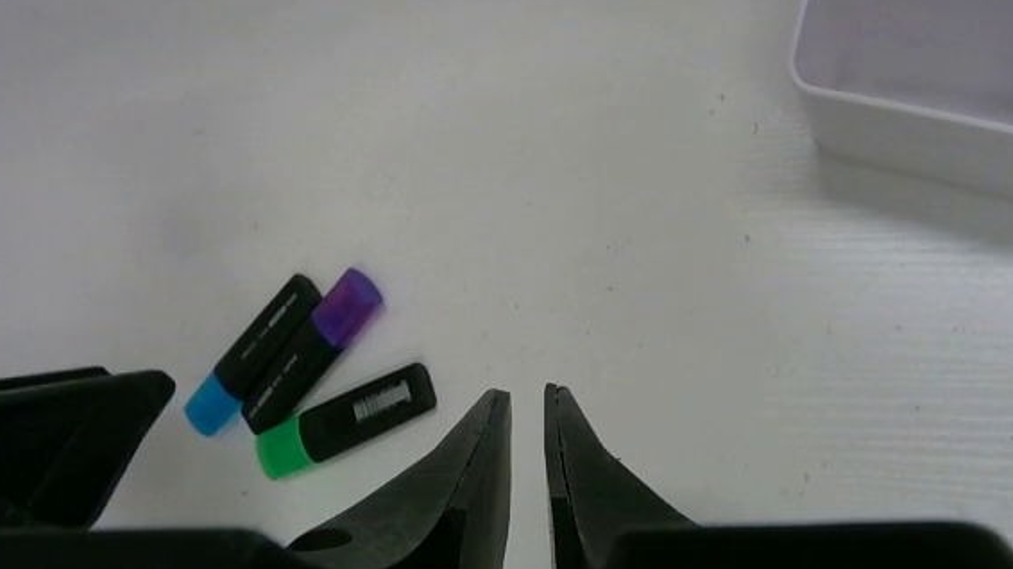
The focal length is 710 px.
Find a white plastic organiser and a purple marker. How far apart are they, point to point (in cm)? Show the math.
White plastic organiser: pixel (956, 59), depth: about 23.9 cm
Purple marker: pixel (348, 306), depth: about 34.3 cm
Difference in the image plane: about 25.2 cm
Depth difference = 34.3 - 23.9 = 10.4 cm
Straight-line distance = sqrt(difference in the image plane^2 + depth difference^2) = sqrt(25.2^2 + 10.4^2) = 27.3 cm
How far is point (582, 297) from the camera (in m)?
0.307
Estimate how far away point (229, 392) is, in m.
0.375
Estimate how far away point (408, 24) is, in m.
0.360
